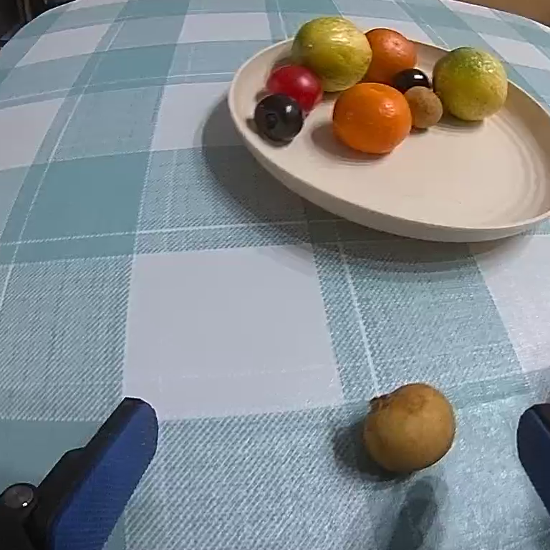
[INFO] the cream plate at (456, 182) to the red tomato at (293, 81) straight line: 10.4 cm
[INFO] the small brown fruit at (409, 430) grip opening: 2.8 cm
[INFO] the small brown fruit at (409, 430) z-depth: 11.9 cm
